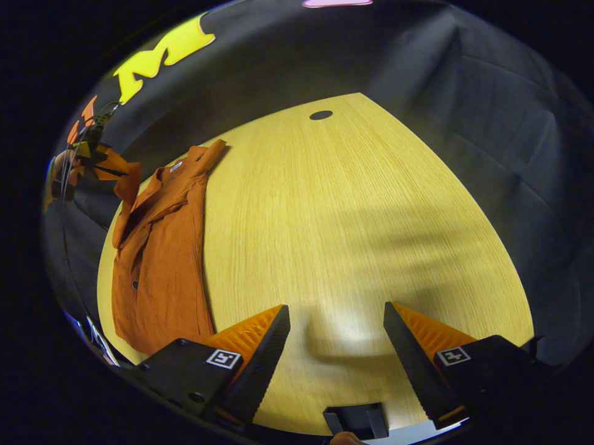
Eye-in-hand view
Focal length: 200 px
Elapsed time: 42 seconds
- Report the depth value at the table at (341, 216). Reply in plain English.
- The estimated depth of the table at (341, 216) from the camera is 22.8 cm.
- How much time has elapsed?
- 42 seconds have elapsed.
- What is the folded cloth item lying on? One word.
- Table
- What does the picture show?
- A wide-angle view from a gripper with two black and orange fingers over a light wooden table, with a rust-orange garment on the left and dark fabric behind.
